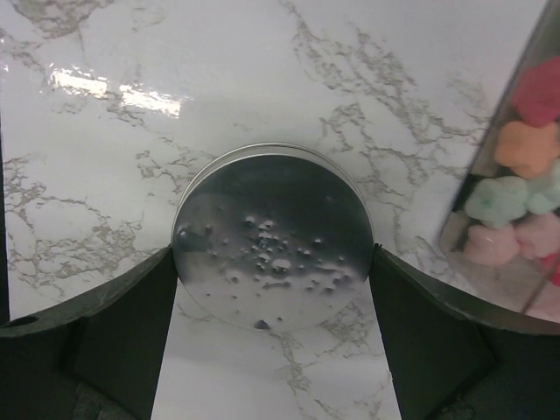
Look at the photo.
The white marble tabletop at pixel x=96, y=184 and the round silver metal lid at pixel x=276, y=229 are 83 mm apart.
The spot at pixel x=129, y=155 and the spot at pixel x=345, y=297 are 111 mm apart.
From the viewpoint of this photo, the white marble tabletop at pixel x=96, y=184 is 150 mm away.
From the viewpoint of this photo, the round silver metal lid at pixel x=276, y=229 is 133 mm away.
The spot at pixel x=343, y=380 appears at a camera distance of 200 mm.
For the spot at pixel x=139, y=277 versus the spot at pixel x=345, y=297, closer to the camera is the spot at pixel x=139, y=277.
Given the spot at pixel x=431, y=297 and the spot at pixel x=129, y=155, the farther one from the lens is the spot at pixel x=129, y=155.
